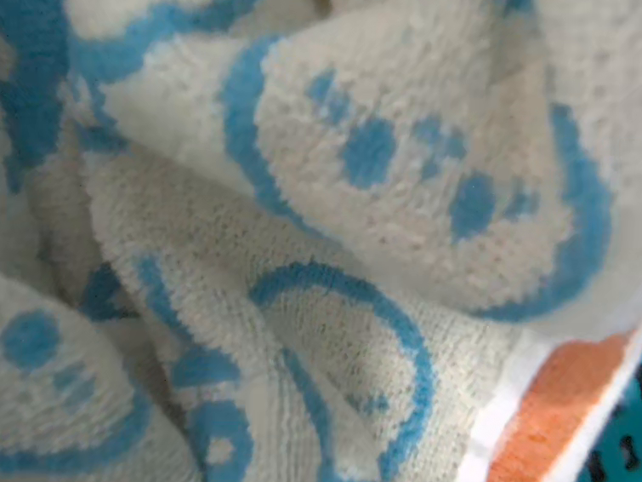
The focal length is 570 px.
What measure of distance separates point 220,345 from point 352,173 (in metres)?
0.03

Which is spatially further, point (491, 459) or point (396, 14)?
point (491, 459)

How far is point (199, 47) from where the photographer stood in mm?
71

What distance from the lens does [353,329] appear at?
0.336 ft

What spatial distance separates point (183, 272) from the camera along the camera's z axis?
0.09 m

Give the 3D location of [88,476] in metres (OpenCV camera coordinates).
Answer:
(-0.030, 0.028, 0.074)

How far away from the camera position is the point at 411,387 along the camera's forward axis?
10.6 centimetres

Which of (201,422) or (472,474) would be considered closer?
(201,422)

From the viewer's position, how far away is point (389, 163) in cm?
6.9

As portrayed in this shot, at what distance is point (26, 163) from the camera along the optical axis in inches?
3.87

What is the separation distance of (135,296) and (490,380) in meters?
0.07

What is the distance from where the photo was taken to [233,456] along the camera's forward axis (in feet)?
0.28

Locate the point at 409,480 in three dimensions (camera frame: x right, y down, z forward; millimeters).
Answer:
(17, 42, 108)

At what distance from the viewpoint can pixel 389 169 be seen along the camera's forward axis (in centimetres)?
7.0

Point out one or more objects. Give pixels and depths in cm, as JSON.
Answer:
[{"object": "blue bunny towel", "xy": [413, 154], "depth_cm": 6.9}]

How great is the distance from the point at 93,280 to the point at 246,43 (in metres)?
0.06

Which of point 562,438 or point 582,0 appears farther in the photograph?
point 562,438

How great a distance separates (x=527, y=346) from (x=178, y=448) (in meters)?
0.06
